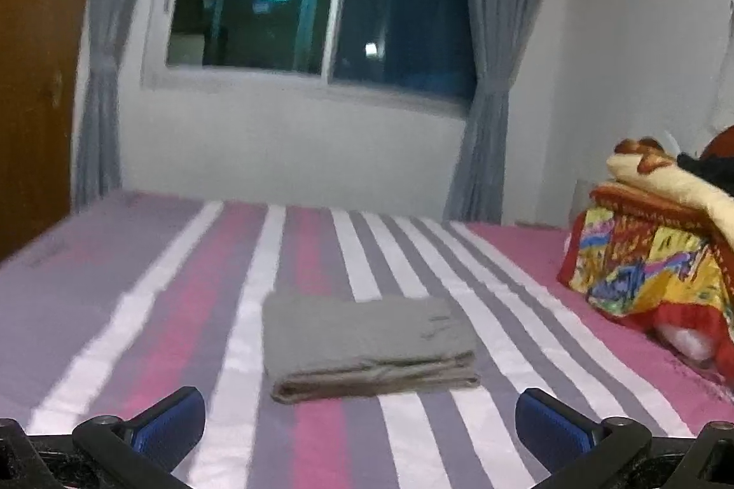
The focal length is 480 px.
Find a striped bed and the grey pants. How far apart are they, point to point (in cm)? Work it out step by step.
Striped bed: at (108, 347), depth: about 58.2 cm
Grey pants: at (369, 347), depth: about 59.5 cm
Gap across the image: about 35.9 cm
Depth gap = 59.5 - 58.2 = 1.3 cm
Total distance = sqrt(gap across the image^2 + depth gap^2) = sqrt(35.9^2 + 1.3^2) = 35.9 cm
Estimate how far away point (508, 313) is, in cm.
88.0
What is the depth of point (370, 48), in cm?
208.3
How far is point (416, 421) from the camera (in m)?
0.541
